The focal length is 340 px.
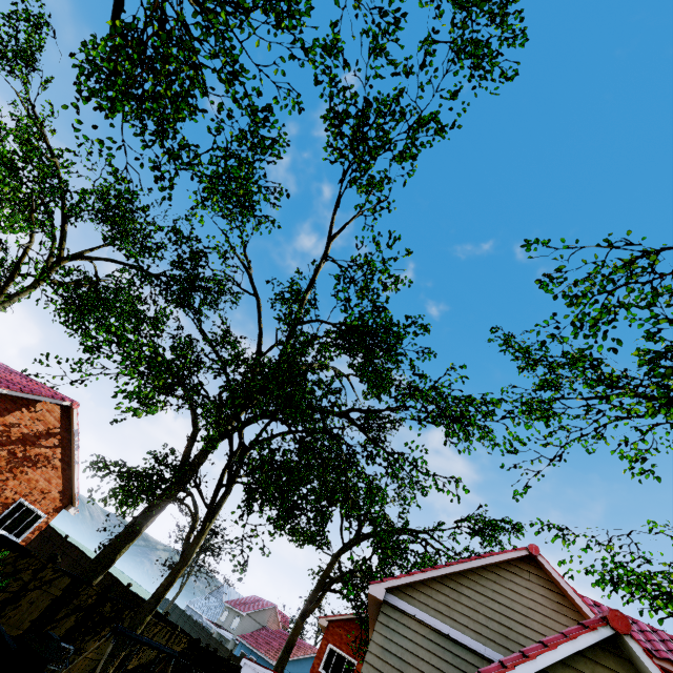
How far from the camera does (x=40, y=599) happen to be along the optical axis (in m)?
9.47

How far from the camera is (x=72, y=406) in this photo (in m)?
16.9

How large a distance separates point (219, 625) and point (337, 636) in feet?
148

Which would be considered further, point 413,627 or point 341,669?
point 341,669

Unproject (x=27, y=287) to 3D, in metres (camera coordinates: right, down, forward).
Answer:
(-30.21, -4.79, 32.94)

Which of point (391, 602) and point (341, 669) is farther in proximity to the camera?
point (341, 669)

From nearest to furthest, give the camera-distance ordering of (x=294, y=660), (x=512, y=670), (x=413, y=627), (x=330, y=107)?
(x=512, y=670)
(x=413, y=627)
(x=330, y=107)
(x=294, y=660)

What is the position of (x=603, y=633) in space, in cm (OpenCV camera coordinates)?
(461, 513, 582)

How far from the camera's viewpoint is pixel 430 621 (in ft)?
33.1

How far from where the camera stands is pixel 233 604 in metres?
55.9

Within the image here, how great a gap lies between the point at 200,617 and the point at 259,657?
111 ft

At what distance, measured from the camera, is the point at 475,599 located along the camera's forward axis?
1044cm

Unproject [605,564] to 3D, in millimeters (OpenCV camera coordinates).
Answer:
(5149, 4363, 6449)

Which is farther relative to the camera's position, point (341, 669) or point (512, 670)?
point (341, 669)

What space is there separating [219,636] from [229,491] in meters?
57.0

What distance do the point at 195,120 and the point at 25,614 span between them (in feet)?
43.7

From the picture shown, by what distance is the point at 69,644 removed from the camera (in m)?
10.6

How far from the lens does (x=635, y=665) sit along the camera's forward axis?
5688 millimetres

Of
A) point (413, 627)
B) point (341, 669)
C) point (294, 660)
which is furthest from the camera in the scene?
point (294, 660)

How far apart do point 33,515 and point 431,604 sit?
19.2 m

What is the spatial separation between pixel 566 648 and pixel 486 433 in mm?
8737

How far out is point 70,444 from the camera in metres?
17.6

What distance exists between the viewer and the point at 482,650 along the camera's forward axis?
9.53m
